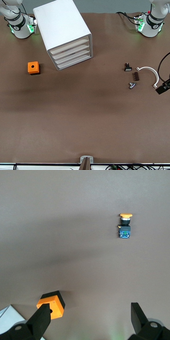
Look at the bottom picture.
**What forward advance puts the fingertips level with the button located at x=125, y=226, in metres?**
Approx. 0.30 metres

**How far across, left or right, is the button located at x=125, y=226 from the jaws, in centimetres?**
10 centimetres right

